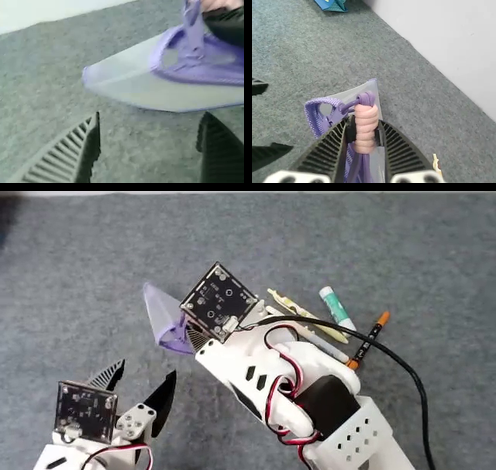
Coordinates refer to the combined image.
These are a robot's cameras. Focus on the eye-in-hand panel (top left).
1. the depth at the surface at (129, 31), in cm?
46.8 centimeters
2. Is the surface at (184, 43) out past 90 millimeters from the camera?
Yes
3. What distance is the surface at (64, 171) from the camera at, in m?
0.089 meters
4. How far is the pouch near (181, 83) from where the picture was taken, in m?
0.143 meters
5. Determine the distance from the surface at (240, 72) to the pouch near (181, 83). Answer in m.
0.030 meters
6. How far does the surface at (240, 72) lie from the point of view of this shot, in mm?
132 millimeters
